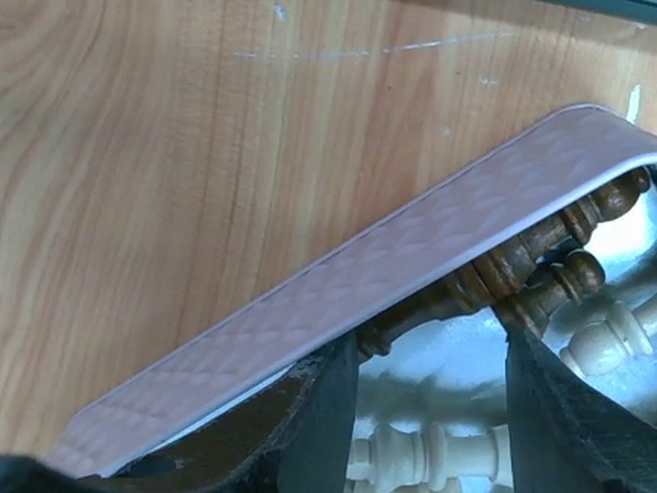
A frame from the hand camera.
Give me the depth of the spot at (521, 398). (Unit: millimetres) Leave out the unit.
115
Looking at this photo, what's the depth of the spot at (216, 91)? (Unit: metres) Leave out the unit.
0.155
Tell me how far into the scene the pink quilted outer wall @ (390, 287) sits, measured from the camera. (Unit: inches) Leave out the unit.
4.7
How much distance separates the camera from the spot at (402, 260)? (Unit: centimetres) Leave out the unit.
12.9
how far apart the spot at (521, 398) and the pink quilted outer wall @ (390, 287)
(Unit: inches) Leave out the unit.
1.2
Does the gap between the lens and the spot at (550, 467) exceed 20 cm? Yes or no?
No.
